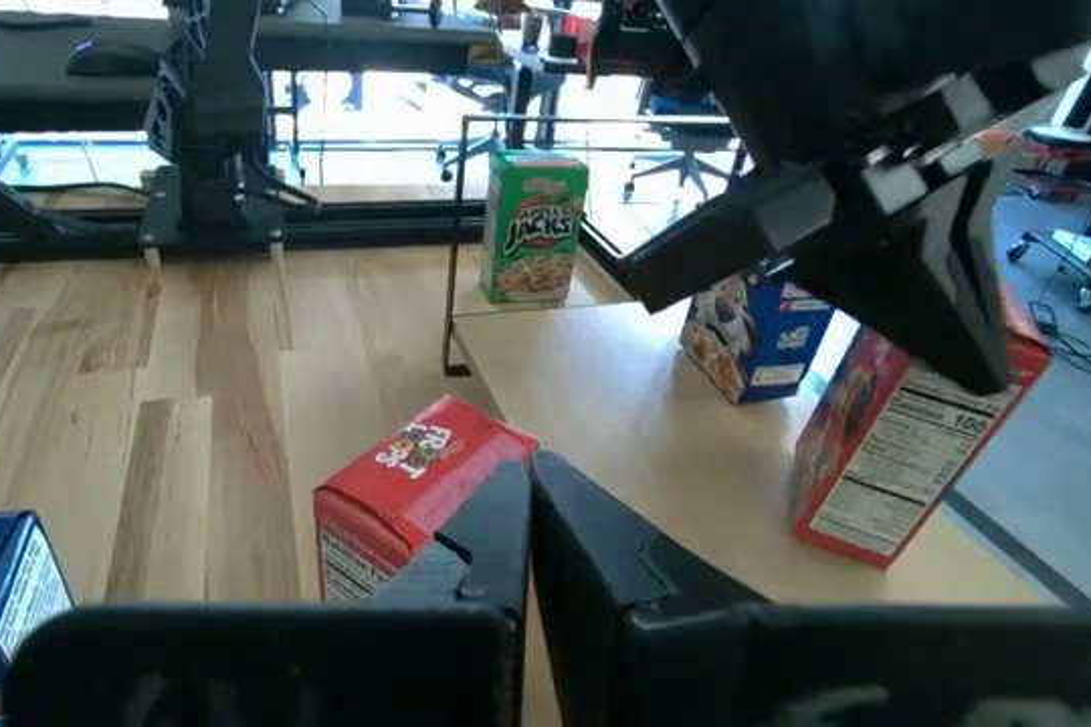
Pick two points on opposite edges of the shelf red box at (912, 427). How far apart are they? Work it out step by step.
Real size ≈ 7.3 cm
Edge pixels: (838, 368), (966, 470)
Size in the image = √((966 - 838)² + (470 - 368)²) = 164 px
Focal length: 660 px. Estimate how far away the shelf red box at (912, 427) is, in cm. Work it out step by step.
Depth = focal length × real size / size in the image = 660 × 7.3 / 164 = 29.4 cm
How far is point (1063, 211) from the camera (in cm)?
356.0
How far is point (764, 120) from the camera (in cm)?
21.0
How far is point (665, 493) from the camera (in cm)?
32.8
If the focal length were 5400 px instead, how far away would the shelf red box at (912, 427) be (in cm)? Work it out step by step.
Depth = focal length × real size / size in the image = 5400 × 7.3 / 164 = 240.4 cm
